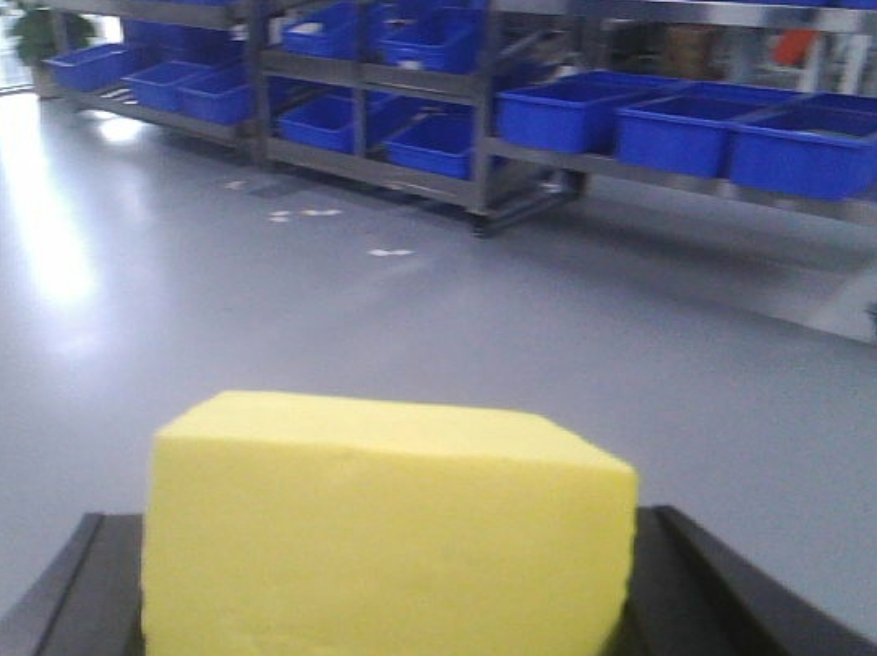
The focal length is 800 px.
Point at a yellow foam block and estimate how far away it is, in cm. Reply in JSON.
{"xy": [383, 585], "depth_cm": 8.9}
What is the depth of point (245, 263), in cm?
276.0
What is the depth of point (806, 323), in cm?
227.7
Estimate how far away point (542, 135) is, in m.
2.64
